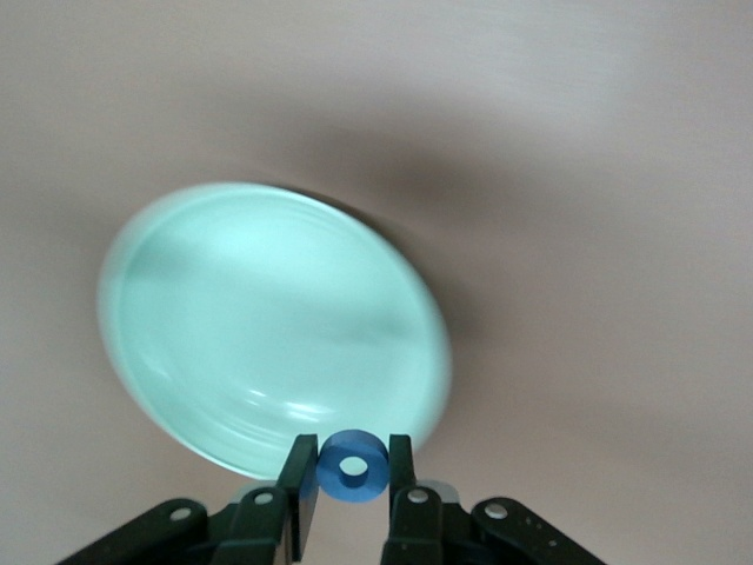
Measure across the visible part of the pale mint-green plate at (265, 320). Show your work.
True span ≈ 19.8 cm
Opposite edges: (112, 359), (427, 290)
Apparent span = sqrt((427 - 112)^2 + (359 - 290)^2) = 322 px
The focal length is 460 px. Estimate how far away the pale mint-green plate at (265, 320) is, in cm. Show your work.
Distance = focal length * true span / apparent span = 460 * 19.8 / 322 = 28.3 cm
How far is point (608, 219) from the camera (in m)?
0.230
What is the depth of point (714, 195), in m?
0.219
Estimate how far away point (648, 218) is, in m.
0.227
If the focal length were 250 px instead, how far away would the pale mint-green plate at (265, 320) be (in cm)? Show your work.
Distance = focal length * true span / apparent span = 250 * 19.8 / 322 = 15.4 cm
